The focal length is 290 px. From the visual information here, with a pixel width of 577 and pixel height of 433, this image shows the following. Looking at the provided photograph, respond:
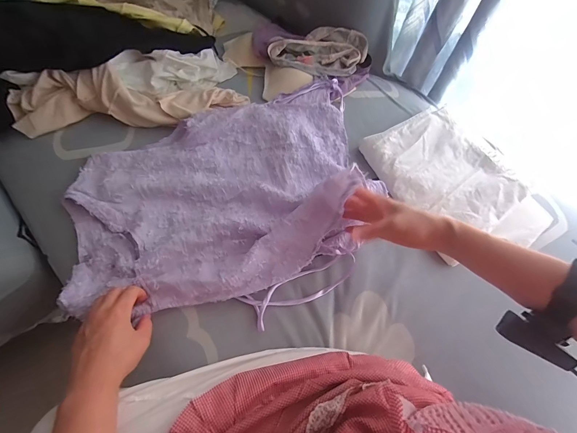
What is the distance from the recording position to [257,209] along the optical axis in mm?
516

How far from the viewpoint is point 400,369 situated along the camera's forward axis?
15.21 inches

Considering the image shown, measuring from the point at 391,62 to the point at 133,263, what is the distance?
2.452 ft

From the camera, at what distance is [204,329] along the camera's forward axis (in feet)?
1.528

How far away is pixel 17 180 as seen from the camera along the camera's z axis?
24.12 inches

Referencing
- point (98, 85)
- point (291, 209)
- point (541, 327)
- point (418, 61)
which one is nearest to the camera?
point (541, 327)

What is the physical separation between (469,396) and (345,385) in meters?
0.295

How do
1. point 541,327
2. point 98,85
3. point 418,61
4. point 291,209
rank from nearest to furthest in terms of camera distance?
1. point 541,327
2. point 291,209
3. point 98,85
4. point 418,61

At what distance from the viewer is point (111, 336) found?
0.364 m

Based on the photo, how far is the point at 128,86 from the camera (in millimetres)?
615

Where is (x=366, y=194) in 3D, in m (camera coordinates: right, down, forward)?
(0.115, -0.032, 0.428)

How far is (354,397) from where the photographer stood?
1.072ft

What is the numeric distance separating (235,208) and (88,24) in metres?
0.437

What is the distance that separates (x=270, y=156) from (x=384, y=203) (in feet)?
0.855

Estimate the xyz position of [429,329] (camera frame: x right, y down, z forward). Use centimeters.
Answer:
(24.8, 19.9, 51.0)

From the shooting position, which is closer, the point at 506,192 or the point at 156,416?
the point at 156,416

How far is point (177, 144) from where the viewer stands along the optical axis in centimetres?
59.4

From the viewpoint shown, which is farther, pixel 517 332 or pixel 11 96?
pixel 11 96

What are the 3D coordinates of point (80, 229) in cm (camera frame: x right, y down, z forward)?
(-36.5, 2.3, 50.9)

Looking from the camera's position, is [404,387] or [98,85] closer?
[404,387]

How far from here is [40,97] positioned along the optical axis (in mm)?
579

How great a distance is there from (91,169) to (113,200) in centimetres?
8.8

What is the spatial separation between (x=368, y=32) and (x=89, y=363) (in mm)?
797
